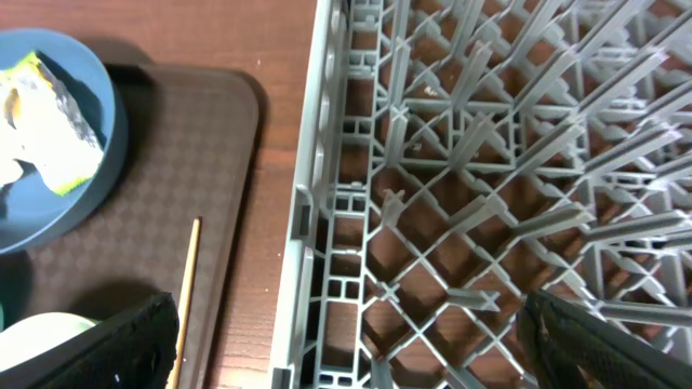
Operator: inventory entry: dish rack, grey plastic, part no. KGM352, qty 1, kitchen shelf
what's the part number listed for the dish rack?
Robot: KGM352
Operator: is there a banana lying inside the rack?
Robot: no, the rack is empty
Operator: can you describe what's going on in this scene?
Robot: an empty grey plastic dish rack with rows of prongs sits on a wooden surface. to its left is a dark tray with a thin tan stick on it, a blue round container holding something white with yellow-green bits, and part of a pale rounded item. two dark gripper fingers poke in from the bottom edge.
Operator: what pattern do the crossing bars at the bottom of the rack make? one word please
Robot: lattice
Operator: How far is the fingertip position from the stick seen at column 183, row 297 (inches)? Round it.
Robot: 9in
